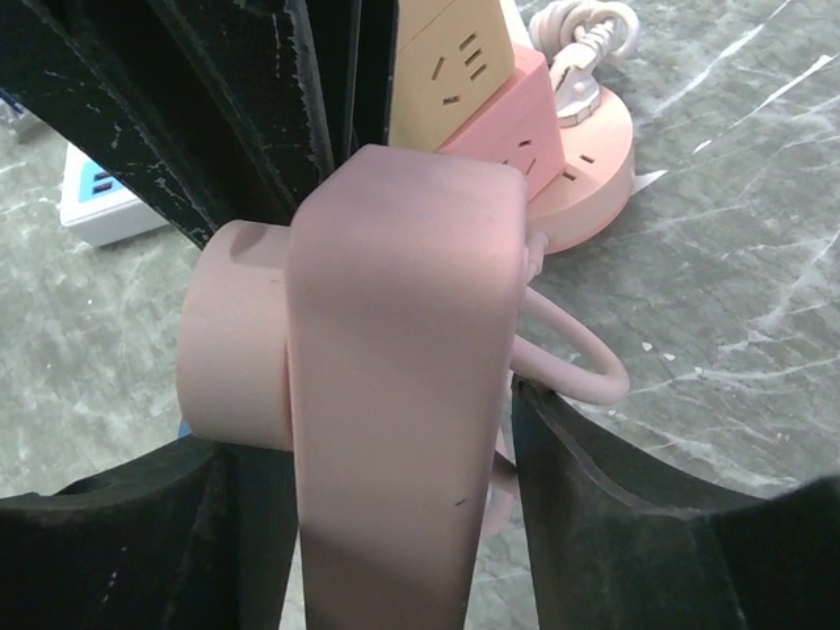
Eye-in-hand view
How much does the wrist need to advance for the fingertips to be even with the white power strip at pixel (105, 215)? 185 mm
On which side, left or right, of the fingers is the white power strip at pixel (105, 215)? left
